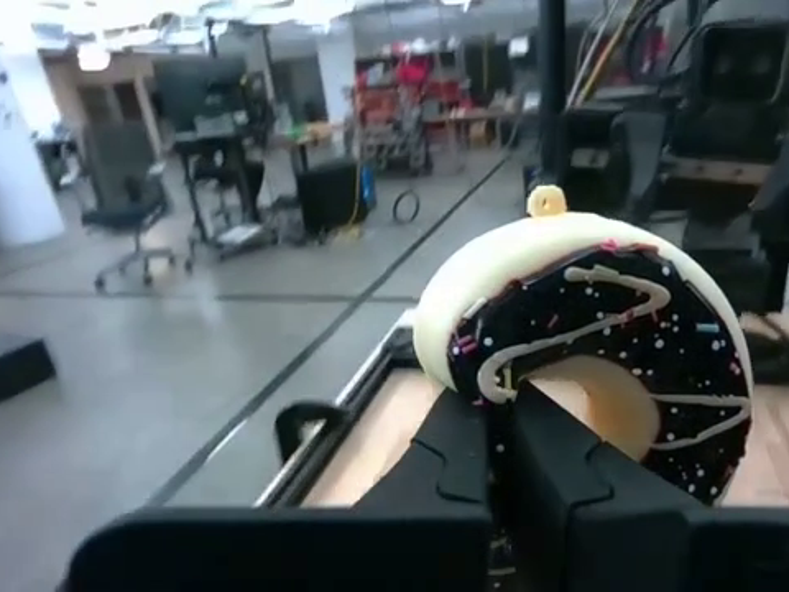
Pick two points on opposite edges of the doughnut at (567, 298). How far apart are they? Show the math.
Physical size: about 6.4 cm
Edge pixels: (446, 262), (748, 397)
Apparent size = sqrt((748 - 446)^2 + (397 - 262)^2) = 331 px
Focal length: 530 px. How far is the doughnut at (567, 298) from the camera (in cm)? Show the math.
Depth = focal length * physical size / apparent size = 530 * 6.4 / 331 = 10.2 cm
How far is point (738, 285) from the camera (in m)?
0.518
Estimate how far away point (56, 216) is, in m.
4.772
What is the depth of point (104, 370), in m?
2.637
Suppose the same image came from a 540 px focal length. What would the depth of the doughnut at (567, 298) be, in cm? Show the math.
Depth = focal length * physical size / apparent size = 540 * 6.4 / 331 = 10.4 cm
